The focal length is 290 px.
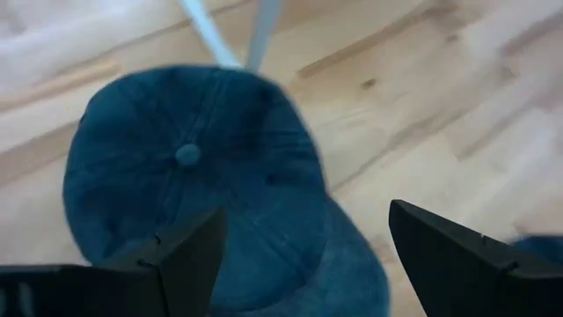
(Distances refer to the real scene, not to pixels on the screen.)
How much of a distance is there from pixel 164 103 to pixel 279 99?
8.2 centimetres

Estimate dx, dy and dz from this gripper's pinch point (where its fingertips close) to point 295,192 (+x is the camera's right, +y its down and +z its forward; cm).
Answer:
(-0.2, 0.5, 10.6)

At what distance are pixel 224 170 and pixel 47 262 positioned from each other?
150 millimetres

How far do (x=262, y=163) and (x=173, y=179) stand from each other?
0.068m

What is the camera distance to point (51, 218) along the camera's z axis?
22.0 cm

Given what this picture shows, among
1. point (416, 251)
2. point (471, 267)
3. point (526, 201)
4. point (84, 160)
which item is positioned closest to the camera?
point (471, 267)

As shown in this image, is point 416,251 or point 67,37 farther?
point 67,37

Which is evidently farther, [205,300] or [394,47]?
[394,47]

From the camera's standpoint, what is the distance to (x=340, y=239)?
0.762 ft

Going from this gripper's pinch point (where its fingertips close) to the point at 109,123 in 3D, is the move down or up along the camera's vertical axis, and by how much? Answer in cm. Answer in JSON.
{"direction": "up", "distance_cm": 4.4}

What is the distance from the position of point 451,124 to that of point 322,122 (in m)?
0.160

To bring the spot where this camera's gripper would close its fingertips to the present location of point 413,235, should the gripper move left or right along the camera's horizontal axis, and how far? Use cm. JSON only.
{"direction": "right", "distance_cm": 3.1}

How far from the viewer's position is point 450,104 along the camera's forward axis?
13.14 inches

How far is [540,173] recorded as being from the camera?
1.127 ft

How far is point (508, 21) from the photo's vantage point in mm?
387

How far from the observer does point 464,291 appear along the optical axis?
0.069 metres

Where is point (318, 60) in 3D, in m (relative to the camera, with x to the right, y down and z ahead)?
(0.038, -0.108, 0.305)

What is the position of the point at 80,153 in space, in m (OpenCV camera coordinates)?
(-0.131, -0.005, 0.181)

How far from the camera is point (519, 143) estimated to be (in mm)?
345

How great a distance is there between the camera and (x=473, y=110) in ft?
1.115

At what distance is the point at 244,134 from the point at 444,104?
0.249 m

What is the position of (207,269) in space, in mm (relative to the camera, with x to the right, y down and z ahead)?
(-23, 33, 86)

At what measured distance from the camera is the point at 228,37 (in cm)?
28.6

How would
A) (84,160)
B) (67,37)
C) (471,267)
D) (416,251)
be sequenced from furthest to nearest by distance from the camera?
(67,37), (84,160), (416,251), (471,267)

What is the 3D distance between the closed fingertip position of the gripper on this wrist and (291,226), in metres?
0.101

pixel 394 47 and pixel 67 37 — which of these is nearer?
pixel 67 37

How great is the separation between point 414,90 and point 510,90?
145 mm
